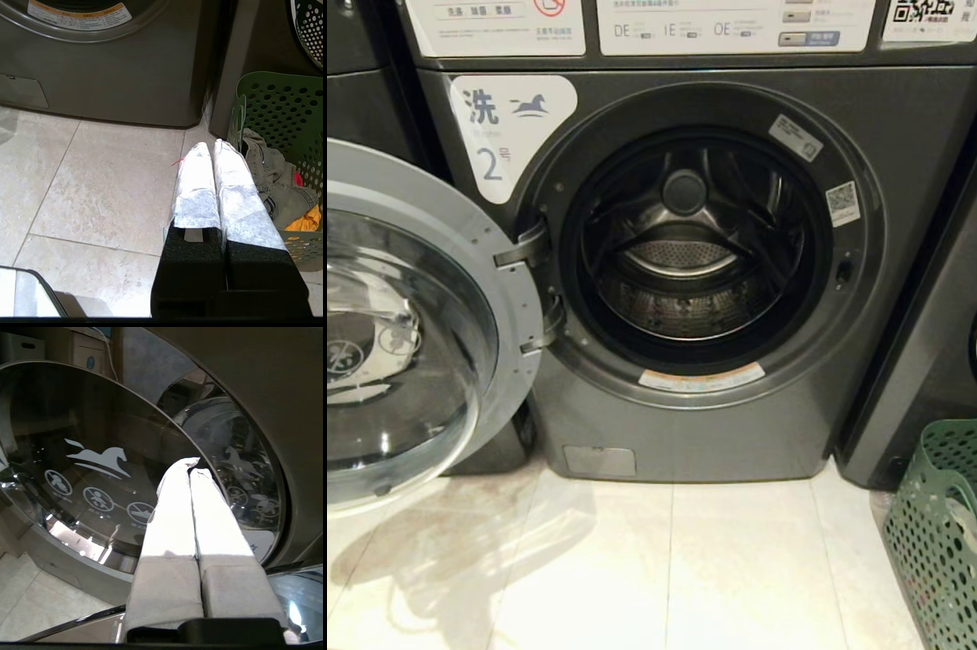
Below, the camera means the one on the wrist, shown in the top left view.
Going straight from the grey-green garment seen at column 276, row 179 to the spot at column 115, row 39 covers 0.53 m.
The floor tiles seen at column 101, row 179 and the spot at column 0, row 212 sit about 0.27 m from each other.
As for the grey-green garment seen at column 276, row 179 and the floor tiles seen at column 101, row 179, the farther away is the floor tiles.
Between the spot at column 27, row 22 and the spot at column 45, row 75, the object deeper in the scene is the spot at column 45, row 75.
